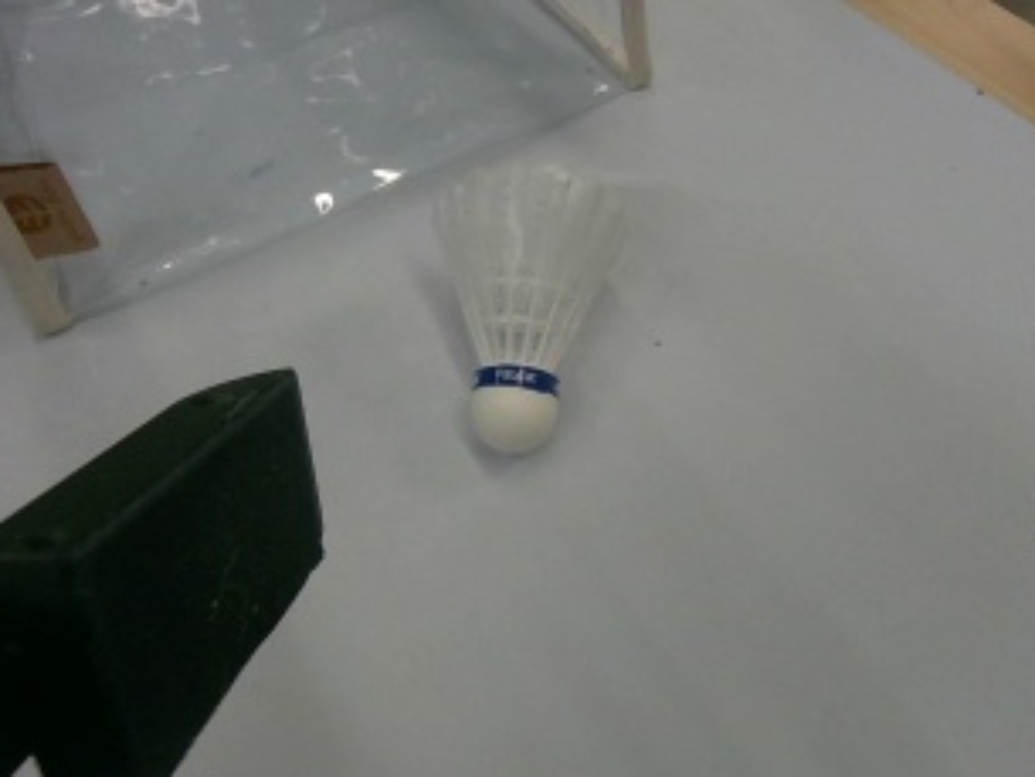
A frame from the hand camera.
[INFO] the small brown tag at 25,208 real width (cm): 2
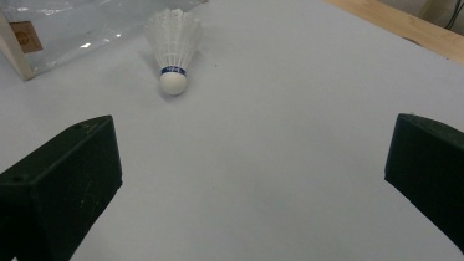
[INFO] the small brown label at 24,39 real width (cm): 2
